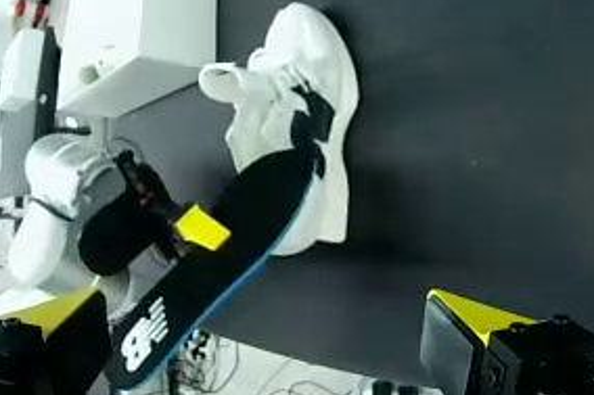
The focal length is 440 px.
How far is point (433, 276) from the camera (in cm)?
39.7
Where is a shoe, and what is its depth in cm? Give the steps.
Location: (295, 88)
Edge pixels: (234, 158), (356, 105)
Size in the image = √((356 − 234)² + (158 − 105)²) = 133 px
Actual size ≈ 14.6 cm
Depth = focal length × actual size / size in the image = 440 × 14.6 / 133 = 48.3 cm
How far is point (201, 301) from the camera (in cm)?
30.7
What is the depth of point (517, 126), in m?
0.35
